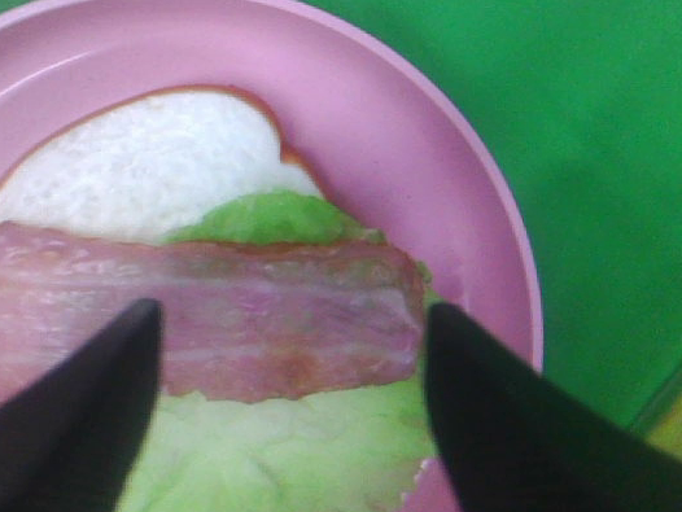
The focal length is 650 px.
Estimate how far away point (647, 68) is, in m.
0.228
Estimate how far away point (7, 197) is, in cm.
17.2
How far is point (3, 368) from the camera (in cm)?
17.0
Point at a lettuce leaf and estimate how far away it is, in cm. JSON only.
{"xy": [274, 464], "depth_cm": 18.5}
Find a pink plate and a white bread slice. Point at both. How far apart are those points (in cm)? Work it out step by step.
Pink plate: at (402, 114), depth ≈ 19.0 cm
White bread slice: at (144, 166), depth ≈ 17.7 cm
Difference across the image ≈ 7.4 cm
Depth difference = 19.0 − 17.7 = 1.3 cm
Straight-line distance = √(difference across the image² + depth difference²) = √(7.4² + 1.3²) = 7.5 cm
